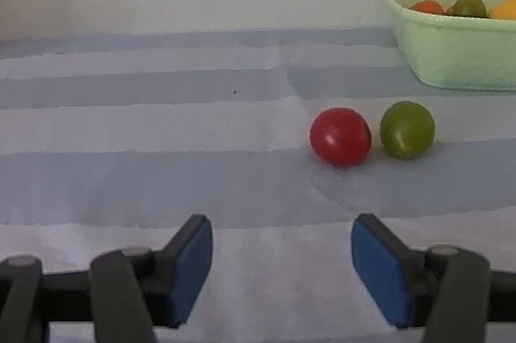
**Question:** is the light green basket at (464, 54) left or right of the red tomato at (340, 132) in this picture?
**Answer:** right

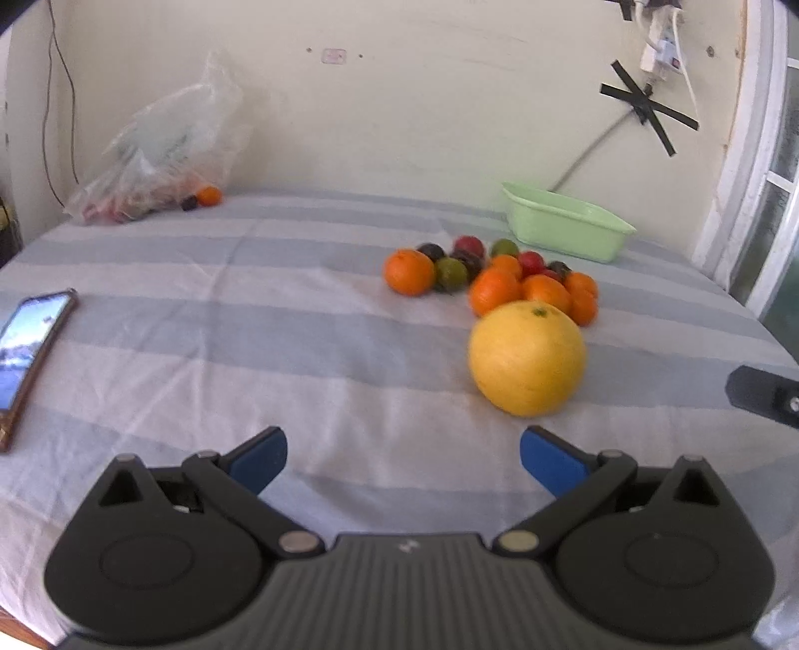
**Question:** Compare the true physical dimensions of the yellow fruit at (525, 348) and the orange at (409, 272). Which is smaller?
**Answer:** orange

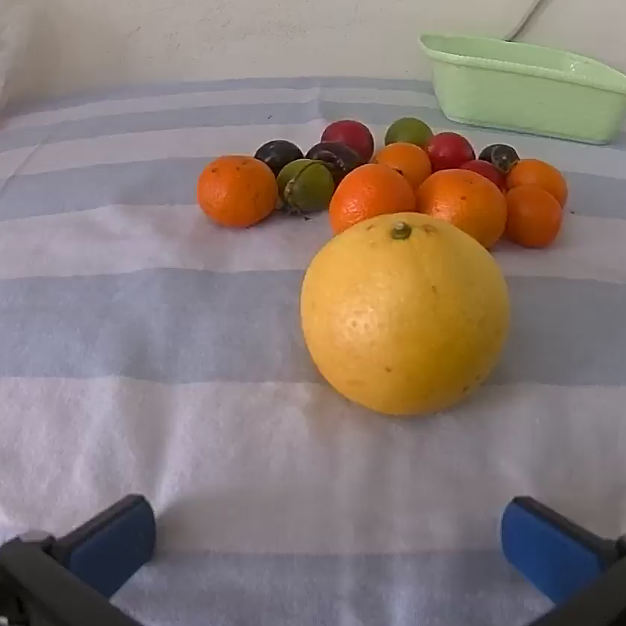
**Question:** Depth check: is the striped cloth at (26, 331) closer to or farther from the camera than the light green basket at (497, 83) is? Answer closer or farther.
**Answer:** closer

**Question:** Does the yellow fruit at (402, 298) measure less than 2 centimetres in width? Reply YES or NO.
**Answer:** NO

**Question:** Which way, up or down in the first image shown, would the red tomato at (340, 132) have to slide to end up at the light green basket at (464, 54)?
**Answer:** up

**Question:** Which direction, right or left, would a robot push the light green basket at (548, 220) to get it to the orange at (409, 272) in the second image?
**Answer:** left

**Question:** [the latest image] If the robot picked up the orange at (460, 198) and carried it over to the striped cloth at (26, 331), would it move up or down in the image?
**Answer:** down

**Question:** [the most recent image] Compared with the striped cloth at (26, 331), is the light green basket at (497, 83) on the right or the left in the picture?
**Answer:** right

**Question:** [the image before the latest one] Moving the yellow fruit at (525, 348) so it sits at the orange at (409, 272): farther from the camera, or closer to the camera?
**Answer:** farther

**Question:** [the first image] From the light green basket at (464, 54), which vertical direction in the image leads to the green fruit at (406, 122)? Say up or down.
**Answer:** down

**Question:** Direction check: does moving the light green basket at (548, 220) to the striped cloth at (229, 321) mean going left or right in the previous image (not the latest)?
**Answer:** left

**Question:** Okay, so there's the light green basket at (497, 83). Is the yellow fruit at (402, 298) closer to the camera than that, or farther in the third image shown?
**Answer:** closer

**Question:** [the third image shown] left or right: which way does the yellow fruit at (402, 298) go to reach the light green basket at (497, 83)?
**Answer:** right

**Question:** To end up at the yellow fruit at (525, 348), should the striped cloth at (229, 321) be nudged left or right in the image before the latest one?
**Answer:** right

